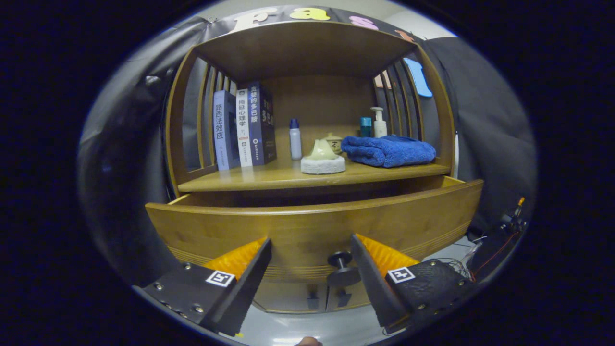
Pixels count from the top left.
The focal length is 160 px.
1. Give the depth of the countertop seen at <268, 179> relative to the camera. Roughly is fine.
Maybe 24cm.
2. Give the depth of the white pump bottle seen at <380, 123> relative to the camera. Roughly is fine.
Maybe 46cm.
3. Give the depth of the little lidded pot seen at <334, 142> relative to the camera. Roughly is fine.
Maybe 44cm.
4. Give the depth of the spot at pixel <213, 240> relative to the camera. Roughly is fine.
Maybe 15cm.
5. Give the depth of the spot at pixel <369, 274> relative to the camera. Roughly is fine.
Maybe 8cm.
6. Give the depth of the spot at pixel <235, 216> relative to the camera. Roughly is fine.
Maybe 15cm.
